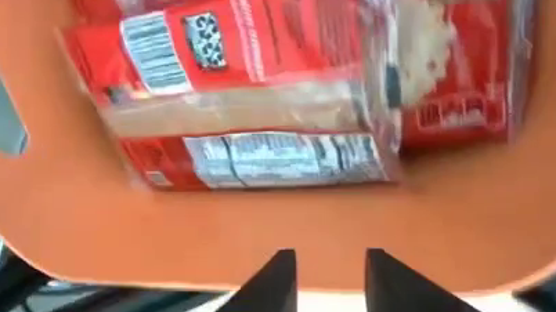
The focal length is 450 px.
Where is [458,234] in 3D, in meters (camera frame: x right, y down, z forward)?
(0.071, 0.031, 0.172)

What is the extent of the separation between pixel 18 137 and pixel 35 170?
20 millimetres

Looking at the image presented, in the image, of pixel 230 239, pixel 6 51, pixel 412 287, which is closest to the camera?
pixel 412 287

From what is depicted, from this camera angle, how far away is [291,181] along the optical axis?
0.752 ft

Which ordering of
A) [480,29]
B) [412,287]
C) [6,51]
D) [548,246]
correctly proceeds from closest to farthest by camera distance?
[412,287]
[548,246]
[480,29]
[6,51]

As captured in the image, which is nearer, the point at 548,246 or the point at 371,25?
the point at 548,246

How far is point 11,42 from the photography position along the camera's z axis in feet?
0.820

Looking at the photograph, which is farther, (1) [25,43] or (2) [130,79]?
(1) [25,43]

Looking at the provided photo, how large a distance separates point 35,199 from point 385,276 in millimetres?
226

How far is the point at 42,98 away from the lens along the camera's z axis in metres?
0.265

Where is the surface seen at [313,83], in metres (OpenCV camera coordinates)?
(0.015, -0.031, 0.195)

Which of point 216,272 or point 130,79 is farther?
point 130,79

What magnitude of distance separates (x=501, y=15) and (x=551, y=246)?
3.67 inches

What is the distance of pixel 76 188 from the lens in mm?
266

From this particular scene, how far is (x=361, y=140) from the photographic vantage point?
0.203m

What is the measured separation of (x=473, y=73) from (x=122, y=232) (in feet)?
0.637

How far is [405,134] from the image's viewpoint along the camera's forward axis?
0.692ft

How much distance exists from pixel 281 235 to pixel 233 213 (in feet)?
0.127

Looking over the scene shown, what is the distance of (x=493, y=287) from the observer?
0.138 metres

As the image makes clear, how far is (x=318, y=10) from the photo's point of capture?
183 mm

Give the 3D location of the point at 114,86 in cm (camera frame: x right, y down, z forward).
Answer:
(-8.2, -3.5, 23.1)

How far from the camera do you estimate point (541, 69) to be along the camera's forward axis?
178 mm

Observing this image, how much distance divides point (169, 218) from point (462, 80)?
16.7 centimetres
